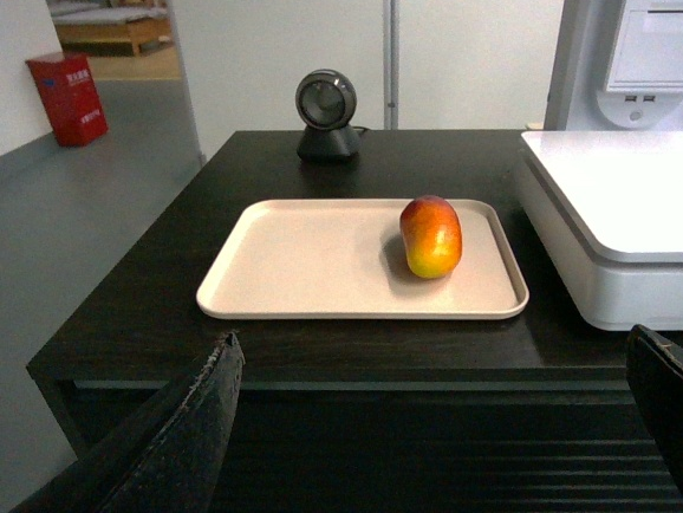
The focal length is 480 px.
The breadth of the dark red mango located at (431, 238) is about 5.7 cm.
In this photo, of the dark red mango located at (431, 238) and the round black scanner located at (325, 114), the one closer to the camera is the dark red mango.
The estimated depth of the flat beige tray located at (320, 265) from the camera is 49.5 cm.
